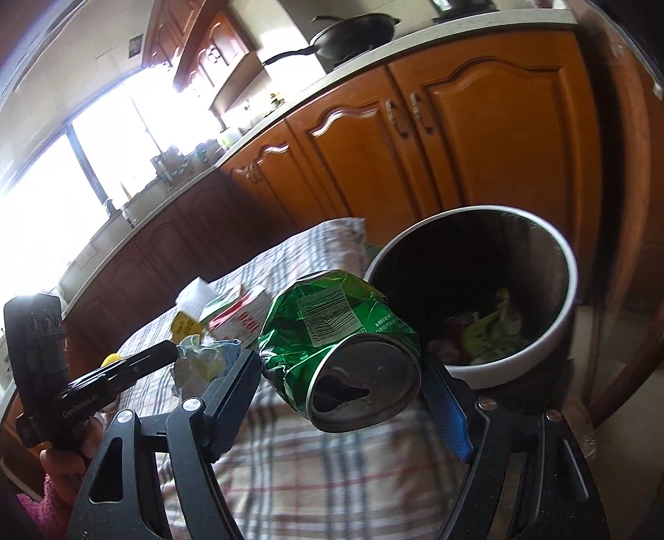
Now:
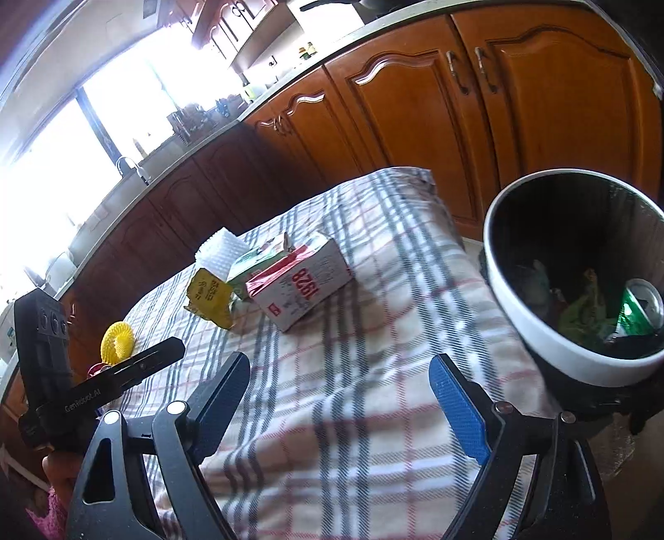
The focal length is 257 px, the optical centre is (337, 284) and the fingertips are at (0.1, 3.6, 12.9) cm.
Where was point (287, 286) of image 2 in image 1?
[236, 324]
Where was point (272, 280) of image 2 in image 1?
[226, 319]
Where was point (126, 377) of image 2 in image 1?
[120, 381]
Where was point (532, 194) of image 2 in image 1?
[430, 235]
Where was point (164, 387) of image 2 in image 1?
[154, 403]
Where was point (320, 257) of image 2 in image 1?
[257, 303]
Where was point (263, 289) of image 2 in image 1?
[220, 326]
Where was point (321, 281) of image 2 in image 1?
[259, 320]
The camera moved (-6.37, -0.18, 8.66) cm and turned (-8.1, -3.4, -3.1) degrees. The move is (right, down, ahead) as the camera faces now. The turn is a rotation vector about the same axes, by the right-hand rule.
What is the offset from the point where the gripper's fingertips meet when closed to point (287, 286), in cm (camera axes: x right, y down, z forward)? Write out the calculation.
Match in image 1: (236, 324)
Lens distortion: too large to triangulate
Depth by eye ≈ 20.8 cm
Right of the camera = (x - centre x) × depth / focal length = (287 - 337) × 20.8 / 257 = -4.0 cm
Down from the camera = (y - centre y) × depth / focal length = (286 - 284) × 20.8 / 257 = 0.2 cm
Offset = (right, down, depth) - fingertips = (-4.0, 0.2, 20.8) - (0.1, 3.6, 12.9) = (-4.1, -3.4, 7.9) cm
Would the fingertips close on that exact spot? no
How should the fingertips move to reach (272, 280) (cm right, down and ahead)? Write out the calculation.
Match in image 1: (226, 319)
Lens distortion: too large to triangulate
Depth by eye ≈ 20.0 cm
Right of the camera = (x - centre x) × depth / focal length = (272 - 337) × 20.0 / 257 = -5.1 cm
Down from the camera = (y - centre y) × depth / focal length = (280 - 284) × 20.0 / 257 = -0.3 cm
Offset = (right, down, depth) - fingertips = (-5.1, -0.3, 20.0) - (0.1, 3.6, 12.9) = (-5.2, -3.9, 7.1) cm
Would the fingertips close on that exact spot? no
